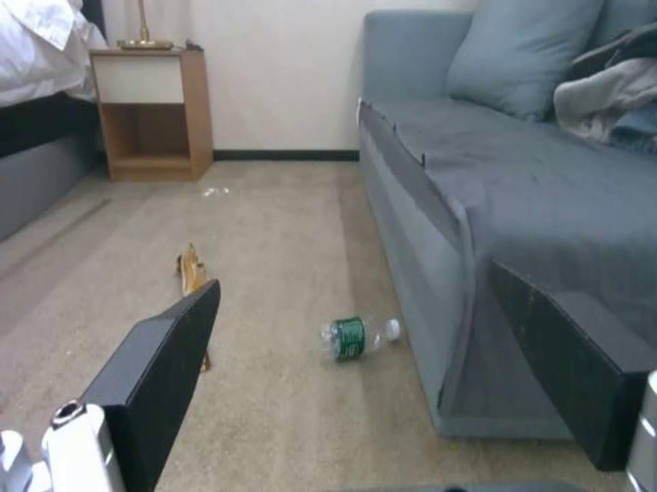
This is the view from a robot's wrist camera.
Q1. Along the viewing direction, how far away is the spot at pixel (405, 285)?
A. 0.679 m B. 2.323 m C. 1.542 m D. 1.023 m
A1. A

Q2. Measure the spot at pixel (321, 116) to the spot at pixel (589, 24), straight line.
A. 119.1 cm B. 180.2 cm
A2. A

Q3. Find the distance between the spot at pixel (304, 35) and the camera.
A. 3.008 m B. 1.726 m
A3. B

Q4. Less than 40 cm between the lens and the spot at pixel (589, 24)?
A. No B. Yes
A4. A

